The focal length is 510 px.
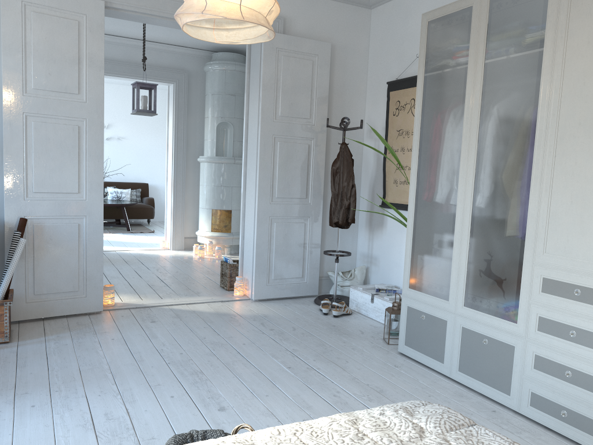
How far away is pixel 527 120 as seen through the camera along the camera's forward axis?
15.3 ft

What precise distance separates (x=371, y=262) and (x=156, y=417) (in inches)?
116

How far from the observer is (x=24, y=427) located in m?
2.24

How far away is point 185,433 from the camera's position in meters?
1.64

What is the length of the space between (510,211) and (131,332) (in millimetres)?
3341

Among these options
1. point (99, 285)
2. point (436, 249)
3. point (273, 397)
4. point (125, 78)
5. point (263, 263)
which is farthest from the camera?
point (125, 78)

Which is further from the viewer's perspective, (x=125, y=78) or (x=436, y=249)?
(x=125, y=78)

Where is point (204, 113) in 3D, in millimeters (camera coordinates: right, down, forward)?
(-1320, -1687, 7339)

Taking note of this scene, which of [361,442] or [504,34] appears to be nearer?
[361,442]

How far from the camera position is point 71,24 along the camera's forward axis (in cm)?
365

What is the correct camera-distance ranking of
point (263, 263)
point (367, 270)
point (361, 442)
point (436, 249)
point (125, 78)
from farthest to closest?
point (125, 78)
point (436, 249)
point (367, 270)
point (263, 263)
point (361, 442)

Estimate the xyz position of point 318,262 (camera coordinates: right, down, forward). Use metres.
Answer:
(0.21, 0.29, 4.86)

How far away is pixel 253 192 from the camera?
461 cm

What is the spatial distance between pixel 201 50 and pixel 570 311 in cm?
613

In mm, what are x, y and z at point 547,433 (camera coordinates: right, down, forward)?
(1179, 944, 2412)

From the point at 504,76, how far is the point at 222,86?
3.56 meters

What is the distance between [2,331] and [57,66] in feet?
6.06

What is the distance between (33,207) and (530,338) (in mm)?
3286

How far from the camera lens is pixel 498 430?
2409 mm

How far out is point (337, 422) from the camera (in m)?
1.17

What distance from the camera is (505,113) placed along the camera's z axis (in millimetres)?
4907

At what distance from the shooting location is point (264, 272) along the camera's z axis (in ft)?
15.1

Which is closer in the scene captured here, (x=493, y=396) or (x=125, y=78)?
(x=493, y=396)
